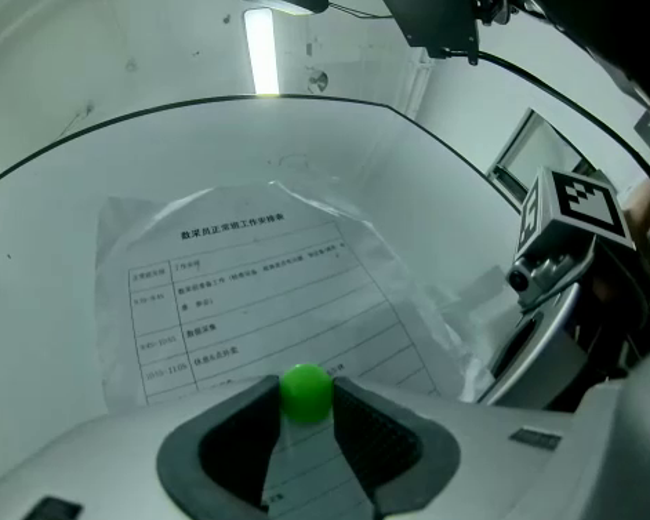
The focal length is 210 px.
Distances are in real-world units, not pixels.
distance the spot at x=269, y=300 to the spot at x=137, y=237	4.2 inches
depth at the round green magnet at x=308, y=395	3.8 inches
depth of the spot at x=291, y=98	13.2 inches
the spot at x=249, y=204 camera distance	6.1 inches
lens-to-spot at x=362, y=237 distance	6.6 inches
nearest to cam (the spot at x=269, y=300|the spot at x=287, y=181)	the spot at x=269, y=300
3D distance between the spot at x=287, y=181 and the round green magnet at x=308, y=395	6.7 inches
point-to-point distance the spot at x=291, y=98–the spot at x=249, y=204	12.3 inches
